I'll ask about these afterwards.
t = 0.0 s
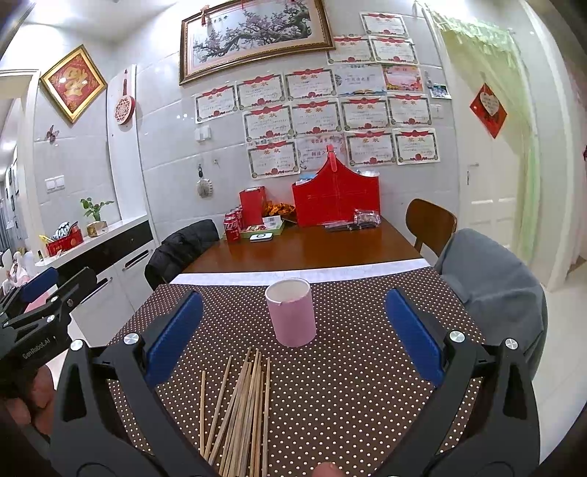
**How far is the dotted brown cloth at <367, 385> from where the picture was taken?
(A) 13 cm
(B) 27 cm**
B

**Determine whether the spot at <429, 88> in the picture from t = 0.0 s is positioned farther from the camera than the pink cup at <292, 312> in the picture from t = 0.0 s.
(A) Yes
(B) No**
A

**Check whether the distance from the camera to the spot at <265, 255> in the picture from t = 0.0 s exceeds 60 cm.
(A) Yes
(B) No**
A

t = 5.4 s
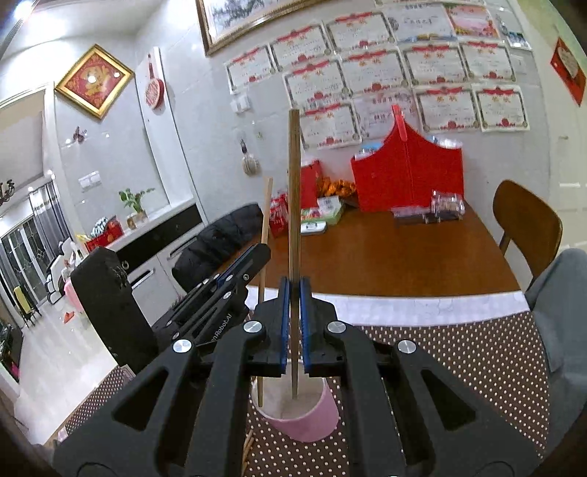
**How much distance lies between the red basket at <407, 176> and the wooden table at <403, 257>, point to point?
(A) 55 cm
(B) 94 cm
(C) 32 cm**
C

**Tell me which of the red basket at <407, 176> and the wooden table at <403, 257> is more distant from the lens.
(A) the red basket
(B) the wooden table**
A

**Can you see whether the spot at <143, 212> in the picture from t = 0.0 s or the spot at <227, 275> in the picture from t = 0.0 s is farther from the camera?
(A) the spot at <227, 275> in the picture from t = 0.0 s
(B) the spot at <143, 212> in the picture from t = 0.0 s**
B

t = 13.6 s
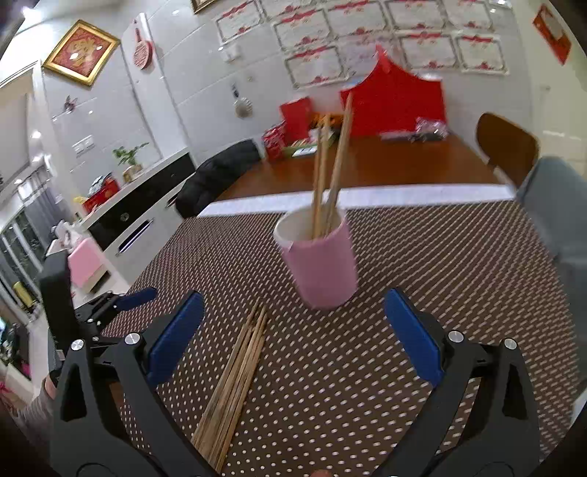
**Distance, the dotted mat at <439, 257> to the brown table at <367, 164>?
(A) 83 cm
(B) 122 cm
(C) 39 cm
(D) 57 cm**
C

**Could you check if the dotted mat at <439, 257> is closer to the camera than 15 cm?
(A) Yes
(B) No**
B

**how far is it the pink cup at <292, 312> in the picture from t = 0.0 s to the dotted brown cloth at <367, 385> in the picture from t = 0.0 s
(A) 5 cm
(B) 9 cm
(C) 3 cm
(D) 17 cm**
D

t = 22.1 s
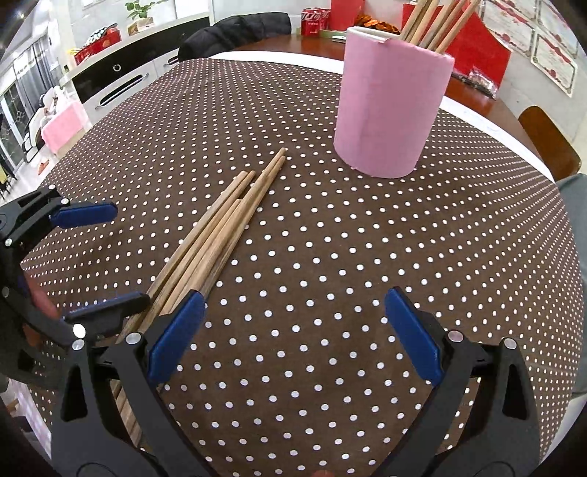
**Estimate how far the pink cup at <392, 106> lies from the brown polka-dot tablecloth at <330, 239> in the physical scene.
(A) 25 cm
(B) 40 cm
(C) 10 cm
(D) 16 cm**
C

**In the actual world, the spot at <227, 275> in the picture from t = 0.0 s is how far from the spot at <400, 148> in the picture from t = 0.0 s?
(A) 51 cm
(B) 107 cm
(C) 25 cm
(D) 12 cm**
B

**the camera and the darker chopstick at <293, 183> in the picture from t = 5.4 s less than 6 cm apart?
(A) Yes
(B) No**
B

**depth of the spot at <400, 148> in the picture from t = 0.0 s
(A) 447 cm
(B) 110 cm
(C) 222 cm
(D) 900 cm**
B

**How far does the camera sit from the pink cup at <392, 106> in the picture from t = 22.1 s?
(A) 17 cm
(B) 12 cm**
B

